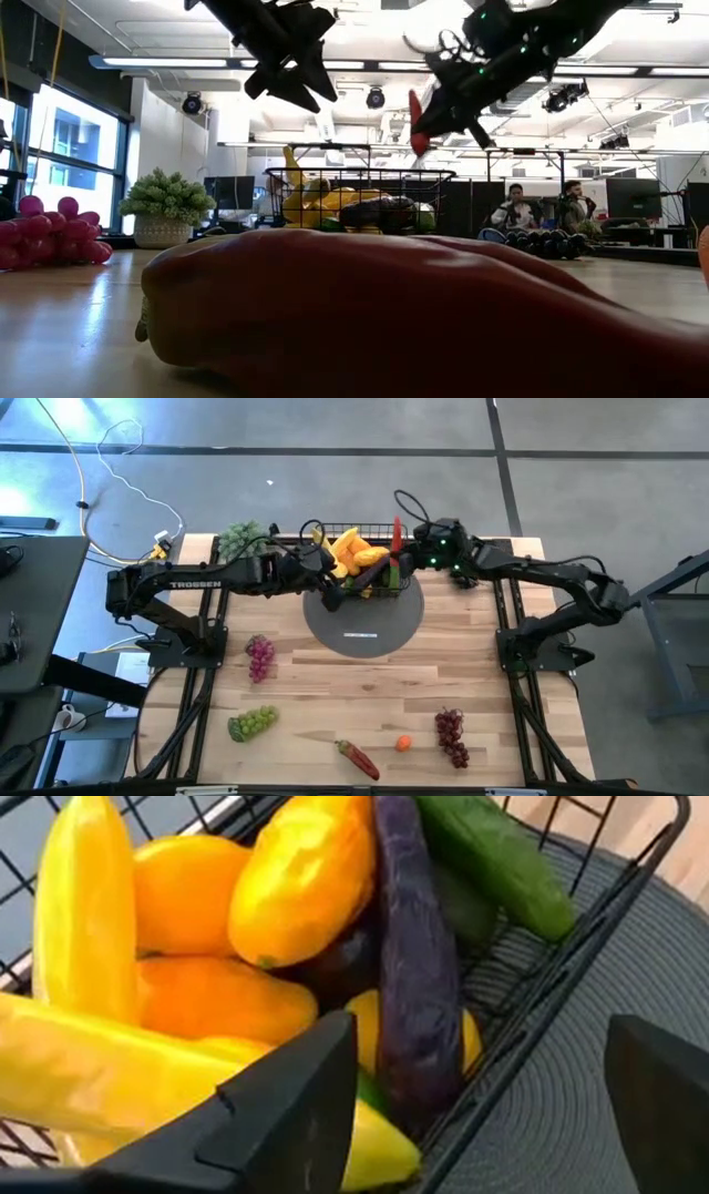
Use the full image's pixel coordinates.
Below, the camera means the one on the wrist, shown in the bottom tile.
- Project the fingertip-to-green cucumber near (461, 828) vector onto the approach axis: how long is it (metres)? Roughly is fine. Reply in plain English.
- Depth-wise, along the approach, the green cucumber near (461, 828) lies in front of the fingers by 0.21m.
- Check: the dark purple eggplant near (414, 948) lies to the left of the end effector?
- yes
